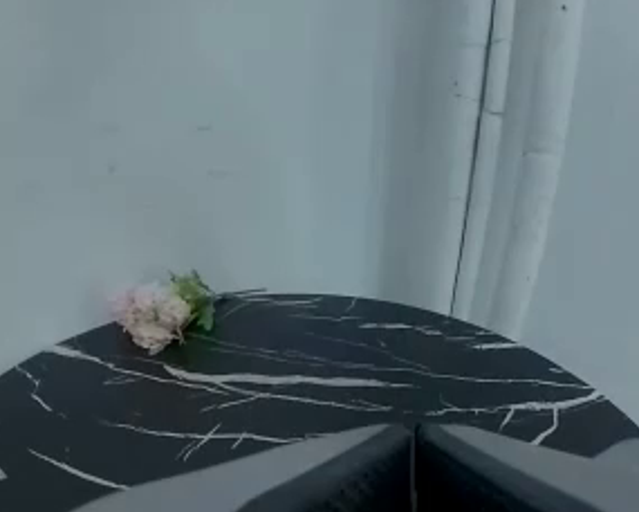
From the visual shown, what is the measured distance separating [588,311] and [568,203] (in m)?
0.332

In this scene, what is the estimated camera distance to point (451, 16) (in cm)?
85.5

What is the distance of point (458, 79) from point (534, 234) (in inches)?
15.85

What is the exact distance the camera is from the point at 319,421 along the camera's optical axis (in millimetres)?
346

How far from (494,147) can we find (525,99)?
135mm

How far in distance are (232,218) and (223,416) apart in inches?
16.82

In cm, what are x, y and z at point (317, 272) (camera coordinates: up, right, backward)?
(-4.6, -0.7, -93.9)

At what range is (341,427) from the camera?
1.098ft

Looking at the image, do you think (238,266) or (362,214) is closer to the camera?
(238,266)

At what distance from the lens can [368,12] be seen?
838 mm

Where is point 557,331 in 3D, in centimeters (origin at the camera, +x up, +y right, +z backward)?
(-23.5, 70.9, -84.7)

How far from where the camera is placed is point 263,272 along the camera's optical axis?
0.792 metres

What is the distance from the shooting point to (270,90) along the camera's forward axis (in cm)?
69.1

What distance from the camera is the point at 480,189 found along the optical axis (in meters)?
0.723

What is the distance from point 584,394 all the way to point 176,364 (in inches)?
21.75

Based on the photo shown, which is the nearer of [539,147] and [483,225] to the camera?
[539,147]

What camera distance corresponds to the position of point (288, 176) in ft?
2.581

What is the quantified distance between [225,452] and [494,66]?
84.0 centimetres

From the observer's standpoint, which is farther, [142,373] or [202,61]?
[202,61]

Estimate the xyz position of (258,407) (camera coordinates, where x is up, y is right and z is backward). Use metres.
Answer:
(-0.167, -0.072, -0.369)

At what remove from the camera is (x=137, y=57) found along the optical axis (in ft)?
1.593
